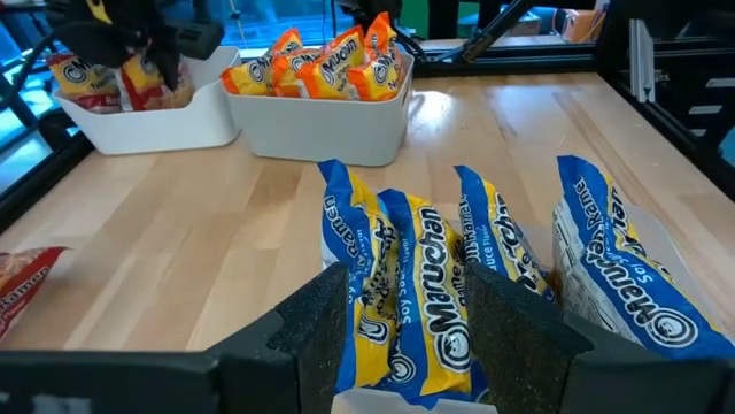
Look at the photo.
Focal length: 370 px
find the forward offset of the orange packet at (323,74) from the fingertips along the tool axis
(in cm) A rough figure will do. 30
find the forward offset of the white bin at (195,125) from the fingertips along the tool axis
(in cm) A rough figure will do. 34
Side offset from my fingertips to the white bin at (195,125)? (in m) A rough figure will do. left by 0.22
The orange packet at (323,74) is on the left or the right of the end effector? left
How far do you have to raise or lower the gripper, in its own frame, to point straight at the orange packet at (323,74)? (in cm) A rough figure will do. up by 6
